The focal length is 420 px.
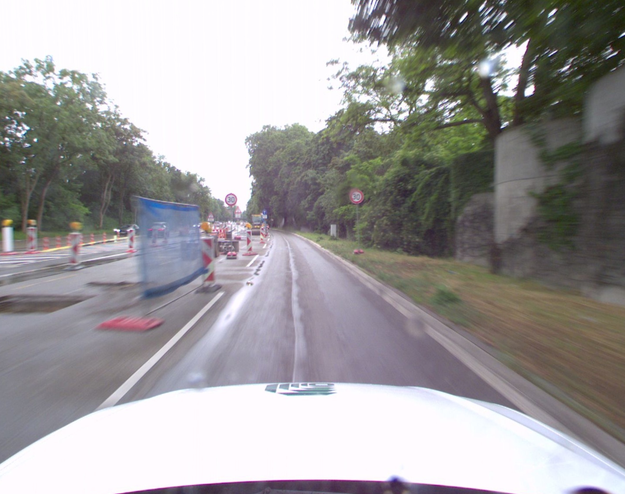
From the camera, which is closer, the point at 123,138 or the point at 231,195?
the point at 231,195

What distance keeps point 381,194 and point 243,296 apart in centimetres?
1618

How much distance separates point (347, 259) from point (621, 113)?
1040cm

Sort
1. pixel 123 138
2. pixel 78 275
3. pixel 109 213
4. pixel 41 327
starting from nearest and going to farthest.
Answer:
pixel 41 327, pixel 78 275, pixel 123 138, pixel 109 213

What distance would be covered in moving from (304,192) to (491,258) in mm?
56508

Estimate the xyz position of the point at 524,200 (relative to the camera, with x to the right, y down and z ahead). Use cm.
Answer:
(575, -129, 1186)

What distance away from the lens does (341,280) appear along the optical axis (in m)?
11.6

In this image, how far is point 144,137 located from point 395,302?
55.8 m

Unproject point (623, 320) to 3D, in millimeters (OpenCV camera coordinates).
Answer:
(4114, 950, 5934)

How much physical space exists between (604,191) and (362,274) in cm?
577

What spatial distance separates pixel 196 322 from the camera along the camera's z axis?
21.8ft

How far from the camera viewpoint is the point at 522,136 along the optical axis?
11876mm

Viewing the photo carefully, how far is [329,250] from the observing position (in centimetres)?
2233

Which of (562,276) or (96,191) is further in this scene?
(96,191)

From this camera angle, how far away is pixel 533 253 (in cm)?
1166

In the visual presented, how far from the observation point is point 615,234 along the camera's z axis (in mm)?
7797

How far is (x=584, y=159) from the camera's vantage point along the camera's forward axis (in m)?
8.92

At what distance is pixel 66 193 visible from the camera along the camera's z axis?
44.2 metres

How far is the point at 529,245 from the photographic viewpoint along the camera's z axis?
11.8 meters

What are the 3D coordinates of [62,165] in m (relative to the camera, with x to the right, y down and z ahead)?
(-25.66, -8.23, 41.72)

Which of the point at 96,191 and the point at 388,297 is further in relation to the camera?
the point at 96,191

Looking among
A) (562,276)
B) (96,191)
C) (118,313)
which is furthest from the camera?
(96,191)

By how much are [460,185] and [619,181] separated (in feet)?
30.8
